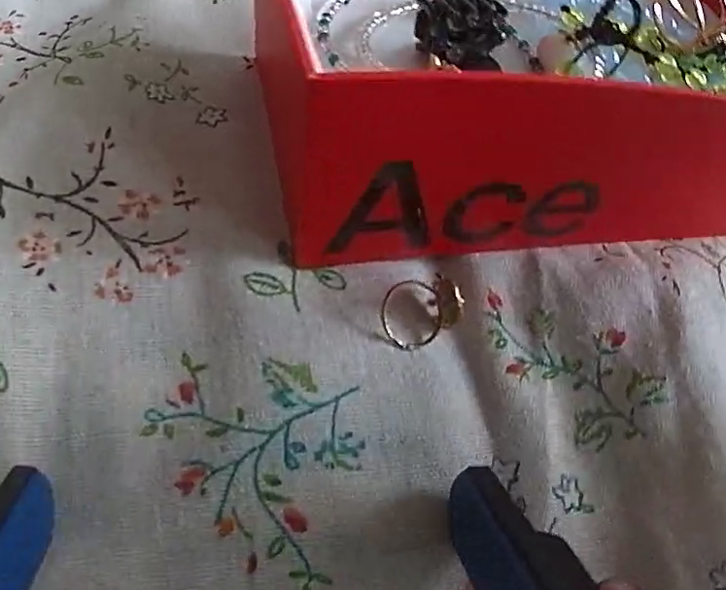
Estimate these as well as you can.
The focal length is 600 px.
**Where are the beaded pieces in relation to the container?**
The beaded pieces are inside the open container.

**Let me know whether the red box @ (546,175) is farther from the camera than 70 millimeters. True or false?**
True.

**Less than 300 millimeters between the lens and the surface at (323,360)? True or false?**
True.

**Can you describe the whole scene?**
A red open box with "Ace" written on its side sits on a pale cloth printed with flowers and branches, and it holds assorted beaded jewelry. A gold-colored ring lies on the cloth in front of it. Two blue and black gripper fingers reach in from the bottom of the view.

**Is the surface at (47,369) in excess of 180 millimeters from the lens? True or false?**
False.

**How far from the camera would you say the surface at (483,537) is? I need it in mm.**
98 millimeters.

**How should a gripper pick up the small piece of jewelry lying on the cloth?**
Gently, by its thin band

